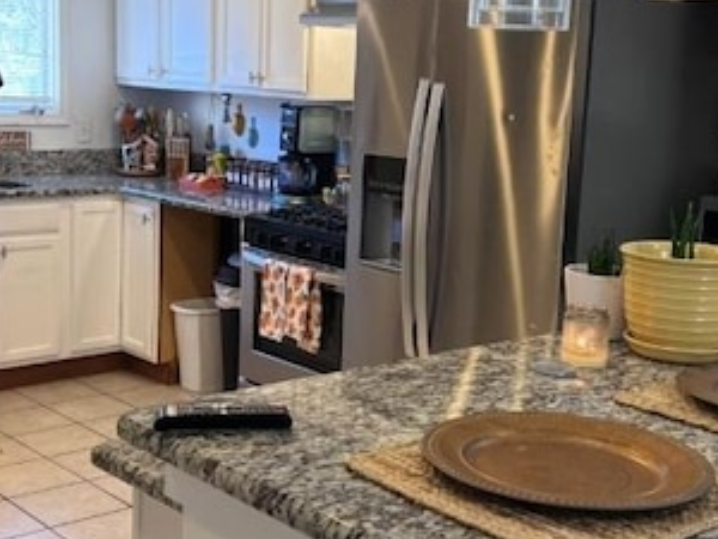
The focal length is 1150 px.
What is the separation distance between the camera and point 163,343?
505 cm

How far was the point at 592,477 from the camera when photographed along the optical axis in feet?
4.48

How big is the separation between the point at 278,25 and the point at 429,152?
58.2 inches

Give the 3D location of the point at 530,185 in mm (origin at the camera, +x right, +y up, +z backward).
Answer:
(493, 242, -3316)

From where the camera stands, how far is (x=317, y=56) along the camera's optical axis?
15.1 ft

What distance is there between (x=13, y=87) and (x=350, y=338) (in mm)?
2499

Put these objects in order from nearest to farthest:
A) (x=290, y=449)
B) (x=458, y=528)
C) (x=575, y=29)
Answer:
(x=458, y=528)
(x=290, y=449)
(x=575, y=29)

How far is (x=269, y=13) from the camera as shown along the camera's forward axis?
15.6 feet

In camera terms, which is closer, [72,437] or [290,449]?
[290,449]

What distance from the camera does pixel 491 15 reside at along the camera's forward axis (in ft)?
4.49

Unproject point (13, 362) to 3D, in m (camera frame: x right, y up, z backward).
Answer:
(-1.47, -0.39, -4.83)

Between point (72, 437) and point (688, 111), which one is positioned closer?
point (688, 111)

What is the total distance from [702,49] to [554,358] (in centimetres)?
182

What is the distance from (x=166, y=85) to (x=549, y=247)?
105 inches

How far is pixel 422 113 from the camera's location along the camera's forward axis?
3.54 m

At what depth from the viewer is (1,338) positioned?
474cm

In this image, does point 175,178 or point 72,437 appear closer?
point 72,437

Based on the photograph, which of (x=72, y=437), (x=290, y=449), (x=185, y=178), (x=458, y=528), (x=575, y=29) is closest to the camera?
(x=458, y=528)

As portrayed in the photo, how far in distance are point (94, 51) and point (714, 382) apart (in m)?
4.48

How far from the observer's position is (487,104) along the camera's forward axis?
341cm

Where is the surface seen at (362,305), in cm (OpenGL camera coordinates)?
(1, -12, -392)

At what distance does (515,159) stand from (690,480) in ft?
6.84

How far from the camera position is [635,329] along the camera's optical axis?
2.01 metres
